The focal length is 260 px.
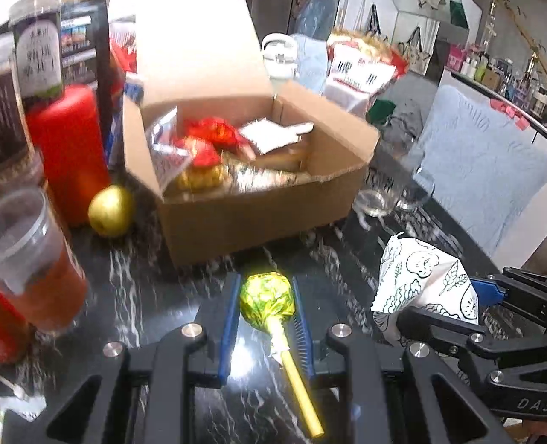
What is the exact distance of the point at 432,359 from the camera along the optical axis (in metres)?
0.062

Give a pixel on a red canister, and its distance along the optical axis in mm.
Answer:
(66, 155), 196 mm

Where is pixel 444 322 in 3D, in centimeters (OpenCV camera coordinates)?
(8.4, 5.0, 10.2)

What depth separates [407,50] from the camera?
1.864m

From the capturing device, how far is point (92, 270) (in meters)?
0.223

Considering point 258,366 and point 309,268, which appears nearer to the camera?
point 258,366

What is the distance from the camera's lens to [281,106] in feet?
1.368

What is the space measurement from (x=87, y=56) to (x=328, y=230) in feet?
1.331

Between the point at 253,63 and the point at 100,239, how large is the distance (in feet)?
1.244

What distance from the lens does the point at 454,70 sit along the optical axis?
4.022 feet

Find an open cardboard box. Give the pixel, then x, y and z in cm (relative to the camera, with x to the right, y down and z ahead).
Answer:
(256, 214), at (-1.6, -0.7, 24.3)

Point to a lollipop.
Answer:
(267, 300)

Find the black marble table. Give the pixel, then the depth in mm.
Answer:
[128, 278], 227 mm

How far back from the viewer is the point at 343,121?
32.3 centimetres

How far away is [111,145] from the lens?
32.2 centimetres

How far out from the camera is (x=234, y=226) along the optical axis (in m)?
0.241

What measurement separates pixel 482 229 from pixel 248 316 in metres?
0.765

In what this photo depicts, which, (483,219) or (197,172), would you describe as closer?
(197,172)

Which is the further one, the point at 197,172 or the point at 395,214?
the point at 395,214

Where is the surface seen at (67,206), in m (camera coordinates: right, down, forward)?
(-0.229, -0.015, 0.226)

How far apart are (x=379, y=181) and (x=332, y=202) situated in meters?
0.078
